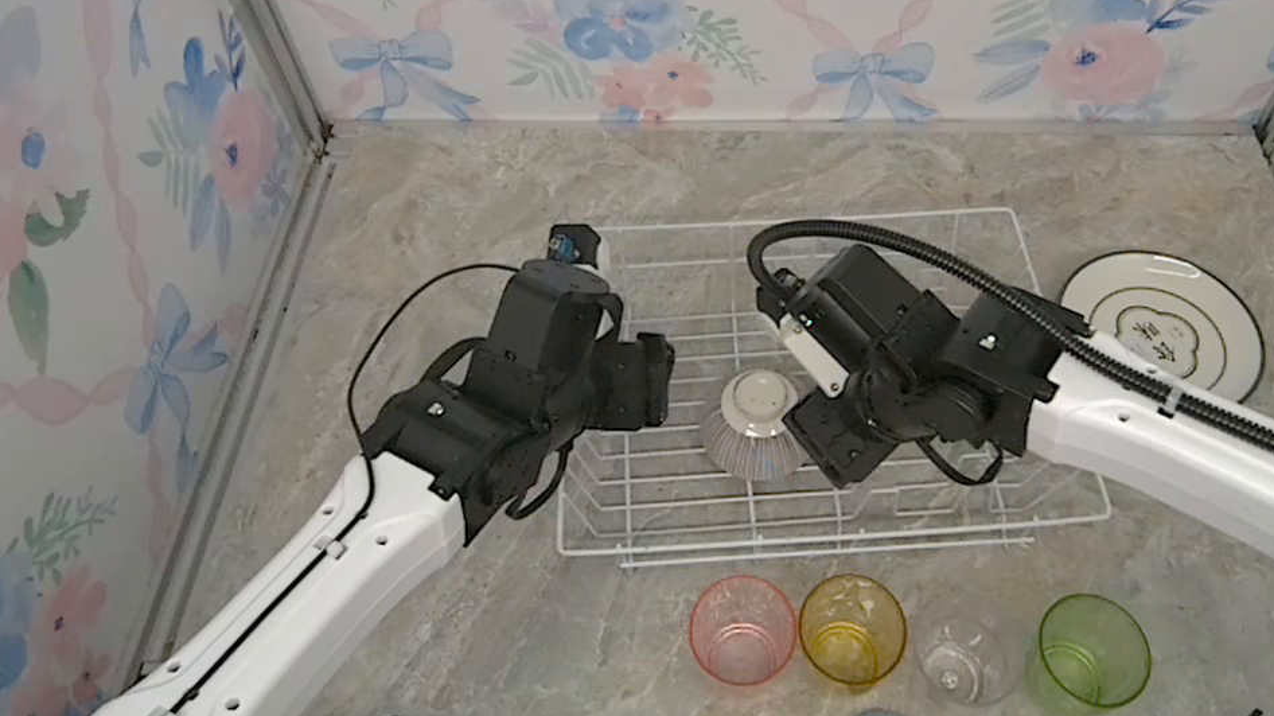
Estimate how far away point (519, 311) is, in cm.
59.5
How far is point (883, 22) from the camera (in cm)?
115.9
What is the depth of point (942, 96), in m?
1.242
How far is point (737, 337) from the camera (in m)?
1.018
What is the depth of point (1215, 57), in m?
1.190
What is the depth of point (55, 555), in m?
0.799
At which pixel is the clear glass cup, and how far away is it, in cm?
(973, 657), 83.4 cm
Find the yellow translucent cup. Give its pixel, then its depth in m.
(852, 626), 0.849 m
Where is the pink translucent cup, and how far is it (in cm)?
(743, 629), 85.3 cm
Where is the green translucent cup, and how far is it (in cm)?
(1091, 654), 83.7 cm
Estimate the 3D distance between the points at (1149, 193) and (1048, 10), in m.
0.244
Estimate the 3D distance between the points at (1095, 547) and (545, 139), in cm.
75.4
